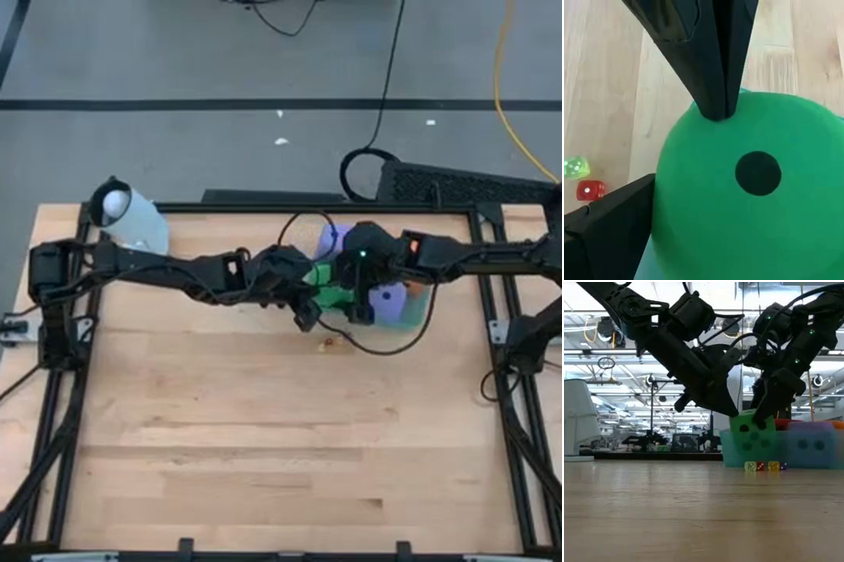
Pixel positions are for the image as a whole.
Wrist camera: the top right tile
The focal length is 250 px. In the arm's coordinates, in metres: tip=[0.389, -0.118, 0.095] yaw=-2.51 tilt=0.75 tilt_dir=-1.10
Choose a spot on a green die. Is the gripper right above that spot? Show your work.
Green die: pixel (759, 186)
Where the gripper would land: (753, 185)
Gap right in the image ≈ -0.005 m (measured parallel to the ground, though from here the point appears right of the landing spot)
Gap up in the image ≈ -0.006 m
Image right, in the arm's axes = (cos(yaw), sin(yaw)) = (cos(-2.51), sin(-2.51)) = (-0.807, -0.590)
Image up, in the arm's axes = (-sin(yaw), cos(yaw)) = (0.590, -0.807)
Move = gap right × image right + gap up × image up = -0.005 × (-0.807, -0.590) + (-0.006) × (0.590, -0.807) = (0.000, 0.008) m
Goal = tip + move = (0.389, -0.118) + (0.000, 0.008) = (0.389, -0.110) m
Length of the move = √(0.000² + 0.008²) = 0.008 m
Lined up (within 0.02 m)? 0.008 < 0.02, so yes
